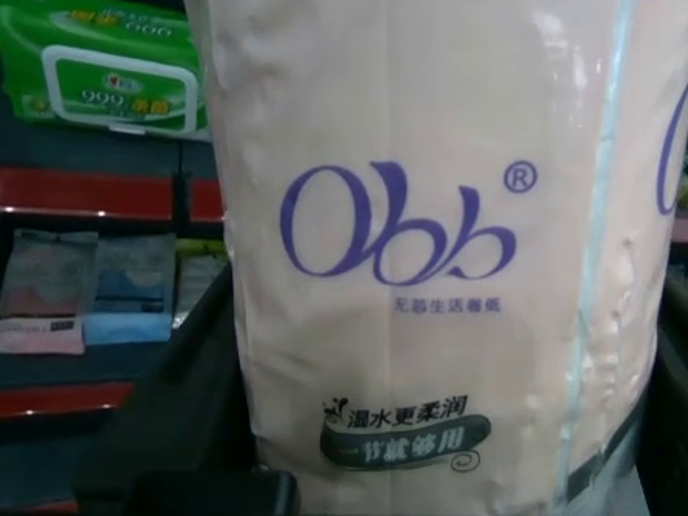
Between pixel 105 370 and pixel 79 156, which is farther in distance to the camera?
pixel 105 370

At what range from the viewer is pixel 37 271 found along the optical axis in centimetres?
81.2

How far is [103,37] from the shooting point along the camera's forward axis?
1.396 ft

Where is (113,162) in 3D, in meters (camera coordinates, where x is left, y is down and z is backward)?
(0.209, -0.087, -0.477)

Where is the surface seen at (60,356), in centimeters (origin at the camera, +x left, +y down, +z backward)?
(41.4, 14.5, -77.9)

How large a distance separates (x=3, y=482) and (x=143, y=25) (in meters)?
0.96

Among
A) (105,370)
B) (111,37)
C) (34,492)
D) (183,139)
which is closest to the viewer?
(111,37)

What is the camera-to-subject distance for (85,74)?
0.44m

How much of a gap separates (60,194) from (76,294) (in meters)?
0.38

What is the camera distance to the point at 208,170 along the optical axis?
496 mm

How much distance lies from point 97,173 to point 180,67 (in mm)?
120

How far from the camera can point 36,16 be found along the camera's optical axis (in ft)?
1.36

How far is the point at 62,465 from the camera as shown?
40.07 inches

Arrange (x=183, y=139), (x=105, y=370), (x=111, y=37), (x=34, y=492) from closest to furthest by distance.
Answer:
(x=111, y=37)
(x=183, y=139)
(x=105, y=370)
(x=34, y=492)

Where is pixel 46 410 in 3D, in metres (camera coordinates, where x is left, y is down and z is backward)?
(0.425, 0.219, -0.764)

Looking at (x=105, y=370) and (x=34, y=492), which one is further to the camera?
(x=34, y=492)

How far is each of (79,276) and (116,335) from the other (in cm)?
11.3

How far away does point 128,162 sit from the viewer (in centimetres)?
48.1

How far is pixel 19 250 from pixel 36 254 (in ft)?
0.08

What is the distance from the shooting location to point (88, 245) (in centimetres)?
86.1

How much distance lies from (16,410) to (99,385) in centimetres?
11.2

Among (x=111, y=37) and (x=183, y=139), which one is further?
(x=183, y=139)

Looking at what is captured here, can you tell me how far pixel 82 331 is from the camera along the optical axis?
775 mm
